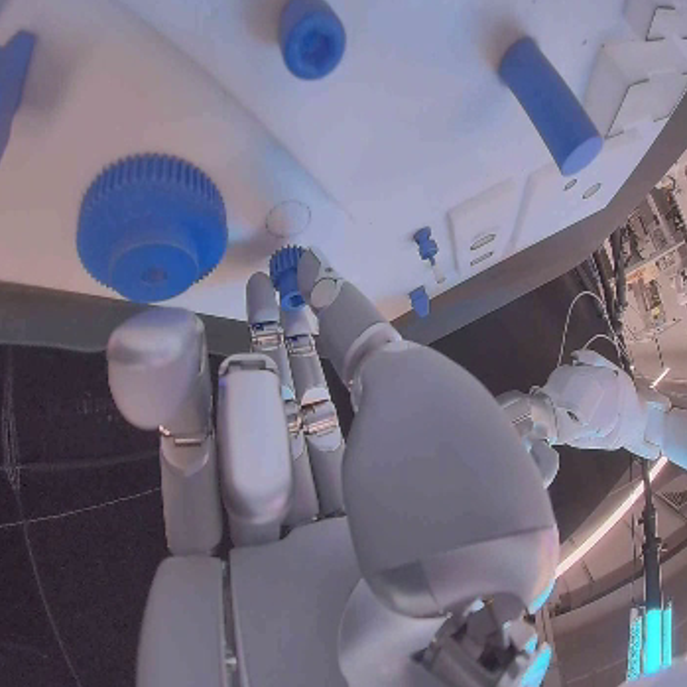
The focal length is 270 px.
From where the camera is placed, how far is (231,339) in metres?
0.225

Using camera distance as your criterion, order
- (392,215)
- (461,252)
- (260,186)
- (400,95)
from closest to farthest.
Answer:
(400,95) < (260,186) < (392,215) < (461,252)

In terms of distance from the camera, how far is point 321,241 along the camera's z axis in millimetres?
151

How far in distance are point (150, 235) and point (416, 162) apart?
0.108 m

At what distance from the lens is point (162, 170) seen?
6.9 cm

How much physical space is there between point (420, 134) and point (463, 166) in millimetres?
50

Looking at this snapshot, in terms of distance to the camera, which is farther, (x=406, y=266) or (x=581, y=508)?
(x=581, y=508)

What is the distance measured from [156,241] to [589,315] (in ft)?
3.315

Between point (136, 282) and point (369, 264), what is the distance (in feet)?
0.500

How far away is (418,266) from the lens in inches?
9.12

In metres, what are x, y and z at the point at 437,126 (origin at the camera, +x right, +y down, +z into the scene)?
(0.036, -0.069, 0.088)

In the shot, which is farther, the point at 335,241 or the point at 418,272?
the point at 418,272

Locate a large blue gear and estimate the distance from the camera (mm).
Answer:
[148,223], 71 mm

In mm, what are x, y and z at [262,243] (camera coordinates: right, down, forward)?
(-43, -42, 133)

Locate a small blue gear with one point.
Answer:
(288,270)

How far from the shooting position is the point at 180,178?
0.073m

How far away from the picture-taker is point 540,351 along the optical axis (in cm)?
72.2

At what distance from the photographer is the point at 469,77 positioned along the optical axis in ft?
0.225

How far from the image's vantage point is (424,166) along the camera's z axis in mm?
111
